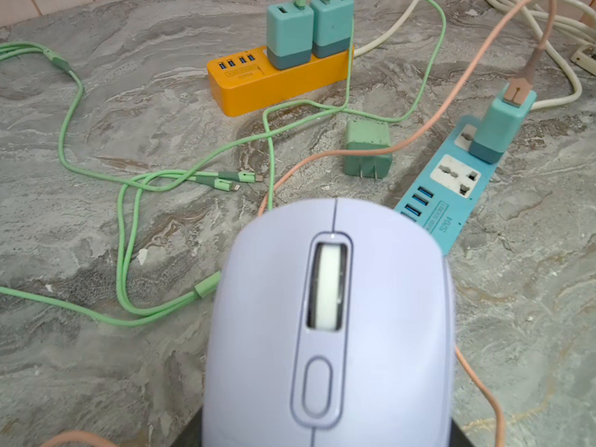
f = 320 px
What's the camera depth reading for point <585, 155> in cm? 31.2
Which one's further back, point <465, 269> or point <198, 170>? point <198, 170>
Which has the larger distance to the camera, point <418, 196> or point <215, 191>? point <215, 191>
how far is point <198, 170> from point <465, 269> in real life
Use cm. 23.5
